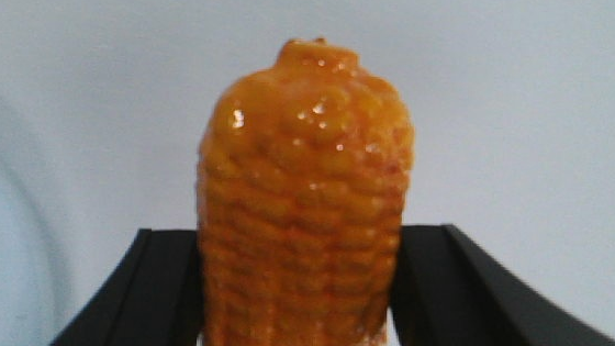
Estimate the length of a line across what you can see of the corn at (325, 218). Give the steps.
Real size ≈ 3.8 cm
Opposite edges: (199, 218), (400, 218)
Size in pixels = 400 - 199 = 201 px
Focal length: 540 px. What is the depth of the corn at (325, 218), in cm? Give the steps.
Depth = focal length × real size / size in pixels = 540 × 3.8 / 201 = 10.2 cm
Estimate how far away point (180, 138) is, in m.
0.208
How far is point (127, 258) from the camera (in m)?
0.098
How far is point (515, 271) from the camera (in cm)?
21.4
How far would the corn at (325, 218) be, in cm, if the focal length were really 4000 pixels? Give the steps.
Depth = focal length × real size / size in pixels = 4000 × 3.8 / 201 = 75.6 cm
